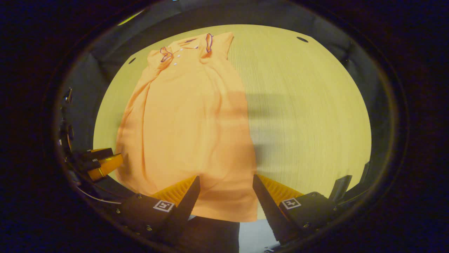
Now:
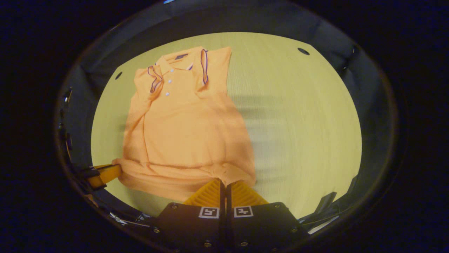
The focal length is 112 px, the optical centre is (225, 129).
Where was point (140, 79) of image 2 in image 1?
[153, 57]
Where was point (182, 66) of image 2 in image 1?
[190, 46]
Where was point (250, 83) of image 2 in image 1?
[249, 54]
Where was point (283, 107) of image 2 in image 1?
[280, 70]
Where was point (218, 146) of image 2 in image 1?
[215, 96]
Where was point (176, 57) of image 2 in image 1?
[185, 41]
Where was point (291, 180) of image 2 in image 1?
[297, 139]
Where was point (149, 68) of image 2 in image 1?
[162, 49]
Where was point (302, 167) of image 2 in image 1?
[307, 126]
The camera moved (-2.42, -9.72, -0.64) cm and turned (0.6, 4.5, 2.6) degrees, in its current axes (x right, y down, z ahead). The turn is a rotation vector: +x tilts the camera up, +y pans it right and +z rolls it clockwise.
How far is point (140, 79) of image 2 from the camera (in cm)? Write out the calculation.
In image 1: (153, 57)
Lens distortion: too large to triangulate
Depth ≈ 25.4 cm
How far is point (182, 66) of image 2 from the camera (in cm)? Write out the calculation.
In image 1: (190, 46)
Lens distortion: too large to triangulate
Depth ≈ 25.9 cm
